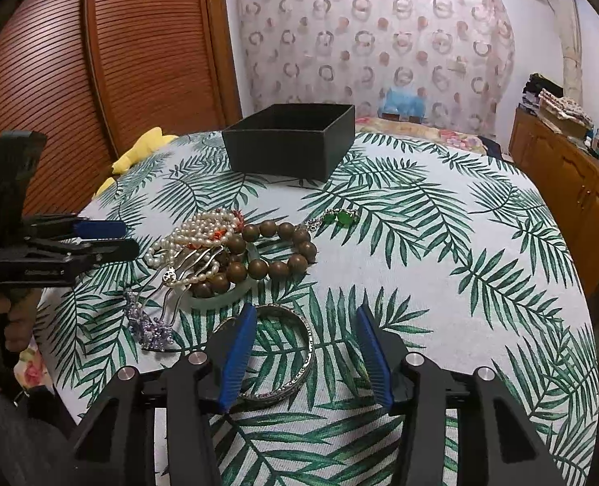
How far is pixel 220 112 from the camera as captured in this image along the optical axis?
1289 mm

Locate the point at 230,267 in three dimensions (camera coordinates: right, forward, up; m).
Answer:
(-0.044, 0.155, -0.015)

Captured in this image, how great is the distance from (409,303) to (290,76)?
2.29 m

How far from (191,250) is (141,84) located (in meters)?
1.08

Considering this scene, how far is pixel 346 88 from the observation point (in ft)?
5.83

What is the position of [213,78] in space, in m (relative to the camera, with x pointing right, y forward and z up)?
(-0.494, 1.144, 0.939)

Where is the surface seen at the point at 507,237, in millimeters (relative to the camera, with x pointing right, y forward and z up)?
(189, 170, 6)

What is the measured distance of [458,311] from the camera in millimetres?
133

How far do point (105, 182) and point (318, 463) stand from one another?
0.81 meters

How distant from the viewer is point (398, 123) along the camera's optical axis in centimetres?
121.9

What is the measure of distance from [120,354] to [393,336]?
179 mm

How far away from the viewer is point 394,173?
26.0 cm

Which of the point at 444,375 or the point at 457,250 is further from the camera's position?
the point at 457,250

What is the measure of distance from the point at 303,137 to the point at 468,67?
2028mm

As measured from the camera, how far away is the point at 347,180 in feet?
0.84

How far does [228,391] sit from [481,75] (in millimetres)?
2235

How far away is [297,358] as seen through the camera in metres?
0.13

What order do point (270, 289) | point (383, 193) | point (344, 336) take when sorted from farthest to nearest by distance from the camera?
point (383, 193)
point (270, 289)
point (344, 336)

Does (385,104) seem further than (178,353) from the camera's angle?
Yes

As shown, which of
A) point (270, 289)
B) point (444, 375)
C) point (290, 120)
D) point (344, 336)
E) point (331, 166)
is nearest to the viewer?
point (444, 375)

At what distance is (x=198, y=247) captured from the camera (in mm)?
179

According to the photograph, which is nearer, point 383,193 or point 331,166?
point 383,193

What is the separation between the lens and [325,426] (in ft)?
0.32
